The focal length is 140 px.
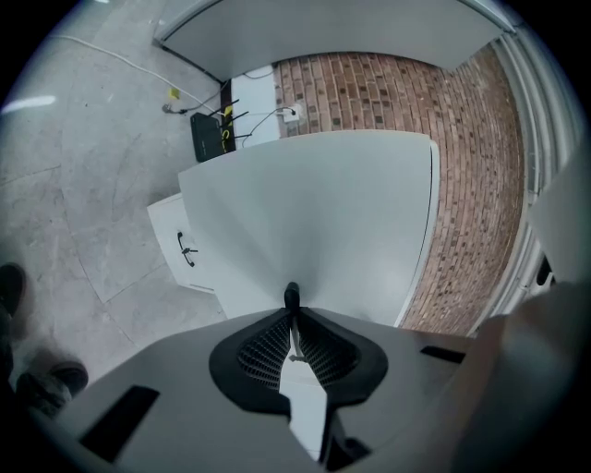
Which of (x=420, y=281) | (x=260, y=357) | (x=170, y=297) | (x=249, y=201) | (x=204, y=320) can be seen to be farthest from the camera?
(x=420, y=281)

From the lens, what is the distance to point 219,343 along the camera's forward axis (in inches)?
2.09

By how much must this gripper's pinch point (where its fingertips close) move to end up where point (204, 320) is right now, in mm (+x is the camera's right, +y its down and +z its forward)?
(-435, 338, 420)

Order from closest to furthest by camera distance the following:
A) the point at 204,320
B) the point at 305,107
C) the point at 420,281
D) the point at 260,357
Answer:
the point at 260,357
the point at 204,320
the point at 305,107
the point at 420,281

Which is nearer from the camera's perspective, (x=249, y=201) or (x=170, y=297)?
(x=249, y=201)

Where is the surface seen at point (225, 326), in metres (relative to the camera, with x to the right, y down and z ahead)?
(-0.042, 0.054, 0.070)

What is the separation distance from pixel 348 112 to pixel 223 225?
0.897 m

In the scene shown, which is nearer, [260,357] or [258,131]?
[260,357]

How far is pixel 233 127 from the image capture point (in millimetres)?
651

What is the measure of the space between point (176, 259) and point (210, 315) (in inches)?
14.27

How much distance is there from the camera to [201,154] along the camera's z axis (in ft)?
1.688

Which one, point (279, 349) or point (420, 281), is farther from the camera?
point (420, 281)

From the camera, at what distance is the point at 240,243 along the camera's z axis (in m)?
0.104

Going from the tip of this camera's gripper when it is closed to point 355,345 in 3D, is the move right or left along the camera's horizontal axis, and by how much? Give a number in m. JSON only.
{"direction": "right", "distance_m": 0.021}

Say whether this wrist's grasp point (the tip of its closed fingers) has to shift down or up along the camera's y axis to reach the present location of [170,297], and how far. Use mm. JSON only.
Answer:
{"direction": "down", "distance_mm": 174}

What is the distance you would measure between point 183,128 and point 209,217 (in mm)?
696

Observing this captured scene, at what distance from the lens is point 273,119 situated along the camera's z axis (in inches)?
26.00

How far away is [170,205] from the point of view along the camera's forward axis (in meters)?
0.301

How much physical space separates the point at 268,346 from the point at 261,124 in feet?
3.089

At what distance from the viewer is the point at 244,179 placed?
105 millimetres

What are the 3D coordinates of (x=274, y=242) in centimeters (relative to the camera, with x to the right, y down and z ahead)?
(-1.4, 0.4, 9.6)

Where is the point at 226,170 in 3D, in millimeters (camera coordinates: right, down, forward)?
(-58, -56, 104)

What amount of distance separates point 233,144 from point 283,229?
863 millimetres

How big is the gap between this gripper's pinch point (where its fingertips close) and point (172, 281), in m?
0.578

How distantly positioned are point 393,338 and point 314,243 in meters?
0.071

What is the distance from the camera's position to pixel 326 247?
0.289 ft

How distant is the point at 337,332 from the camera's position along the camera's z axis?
0.220 ft
